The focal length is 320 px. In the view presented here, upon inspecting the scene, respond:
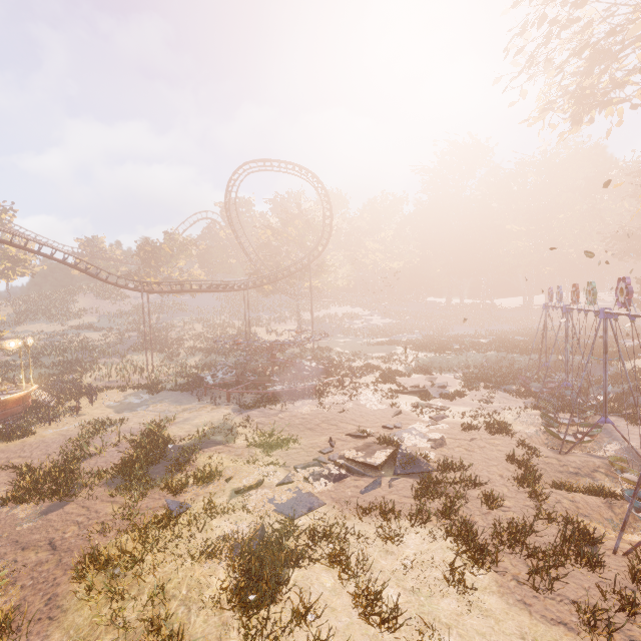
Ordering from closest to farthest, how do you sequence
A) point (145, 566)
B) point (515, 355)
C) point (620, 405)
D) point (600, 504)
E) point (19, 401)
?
point (145, 566) → point (600, 504) → point (620, 405) → point (19, 401) → point (515, 355)

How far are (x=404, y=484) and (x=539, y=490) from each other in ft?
14.8

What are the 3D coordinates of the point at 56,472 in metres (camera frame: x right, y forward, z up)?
(-10.95, 13.30, -6.30)

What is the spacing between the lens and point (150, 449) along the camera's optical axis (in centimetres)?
1495

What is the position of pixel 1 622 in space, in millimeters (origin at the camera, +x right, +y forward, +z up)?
(-6800, 6832, -6437)

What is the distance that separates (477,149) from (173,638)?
86.7 m

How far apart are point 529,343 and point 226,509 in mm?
39001

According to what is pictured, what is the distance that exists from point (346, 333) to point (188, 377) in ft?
98.7

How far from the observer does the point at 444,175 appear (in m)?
76.8

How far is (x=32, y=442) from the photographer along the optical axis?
17062mm

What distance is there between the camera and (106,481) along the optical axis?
40.3 ft

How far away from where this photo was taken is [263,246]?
167ft

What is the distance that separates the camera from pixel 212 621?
21.1ft

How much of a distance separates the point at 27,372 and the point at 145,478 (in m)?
31.0

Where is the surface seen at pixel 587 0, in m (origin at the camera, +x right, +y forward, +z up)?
(13.11, 15.74, 15.72)

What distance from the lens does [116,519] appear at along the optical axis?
10031 millimetres

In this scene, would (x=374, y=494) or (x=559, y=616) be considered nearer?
(x=559, y=616)

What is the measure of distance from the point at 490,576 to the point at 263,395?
15.8 metres

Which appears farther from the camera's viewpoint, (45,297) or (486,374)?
(45,297)

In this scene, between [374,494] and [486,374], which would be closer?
[374,494]

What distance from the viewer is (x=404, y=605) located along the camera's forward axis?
7.27 m

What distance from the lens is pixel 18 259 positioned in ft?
154

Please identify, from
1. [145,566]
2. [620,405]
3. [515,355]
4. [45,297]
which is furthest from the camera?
[45,297]
